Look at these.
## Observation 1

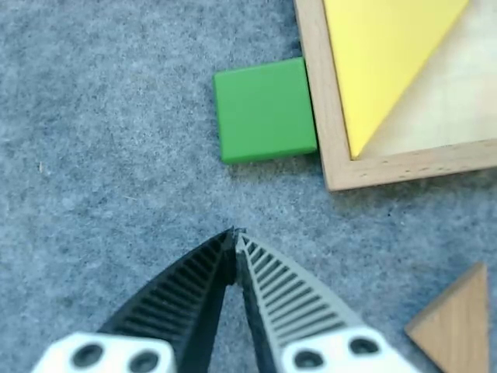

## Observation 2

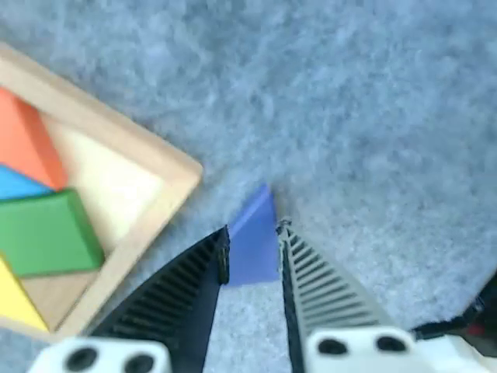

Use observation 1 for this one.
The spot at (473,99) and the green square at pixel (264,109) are 73 mm apart.
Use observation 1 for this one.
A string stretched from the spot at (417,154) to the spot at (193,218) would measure 82 mm.
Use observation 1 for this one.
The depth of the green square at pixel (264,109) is 124 mm.
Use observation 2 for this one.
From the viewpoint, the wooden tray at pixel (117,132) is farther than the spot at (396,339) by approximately 38 mm.
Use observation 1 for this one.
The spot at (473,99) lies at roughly 123 mm from the camera.
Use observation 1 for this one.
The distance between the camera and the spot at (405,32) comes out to 120 mm.
